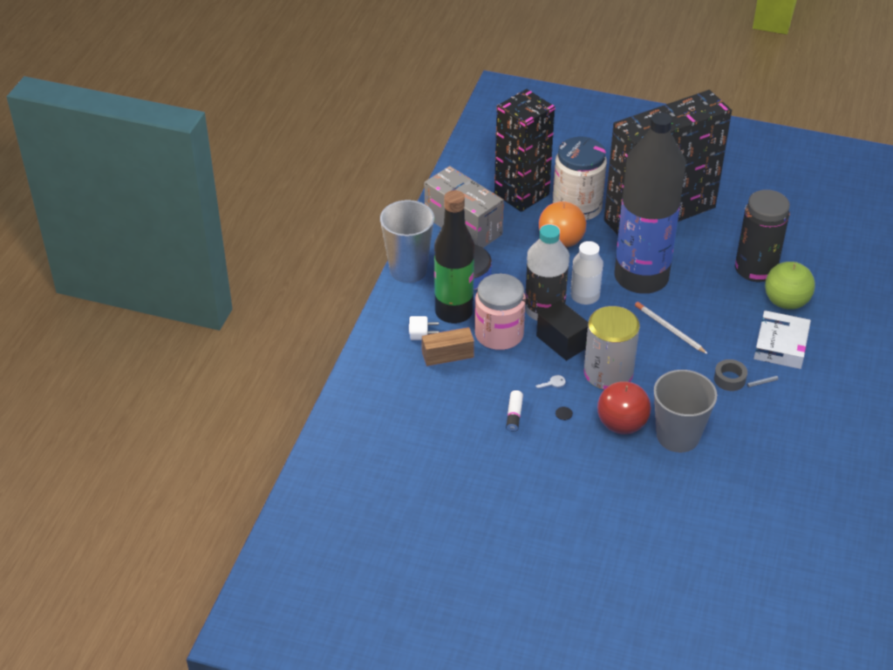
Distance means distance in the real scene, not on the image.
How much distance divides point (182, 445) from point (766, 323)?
1499 millimetres

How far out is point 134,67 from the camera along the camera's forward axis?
4307mm

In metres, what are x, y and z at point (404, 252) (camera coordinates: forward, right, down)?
(2.338, -0.066, -0.128)

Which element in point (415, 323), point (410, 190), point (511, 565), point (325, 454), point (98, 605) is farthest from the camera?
point (410, 190)

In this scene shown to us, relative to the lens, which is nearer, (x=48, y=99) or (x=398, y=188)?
(x=48, y=99)

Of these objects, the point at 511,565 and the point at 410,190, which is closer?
the point at 511,565

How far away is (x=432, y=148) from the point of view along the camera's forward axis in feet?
13.274

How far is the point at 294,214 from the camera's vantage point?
3.857m

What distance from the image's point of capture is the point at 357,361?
227.4 centimetres

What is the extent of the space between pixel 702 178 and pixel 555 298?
14.05 inches

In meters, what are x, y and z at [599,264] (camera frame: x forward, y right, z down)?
(2.317, 0.236, -0.108)

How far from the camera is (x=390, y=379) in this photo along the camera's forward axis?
2.247 metres

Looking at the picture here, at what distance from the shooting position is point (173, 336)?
11.638 feet

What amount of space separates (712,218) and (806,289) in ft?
0.843

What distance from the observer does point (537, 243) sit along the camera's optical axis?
2259mm

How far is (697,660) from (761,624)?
0.105m

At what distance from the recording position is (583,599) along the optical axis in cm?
197.1
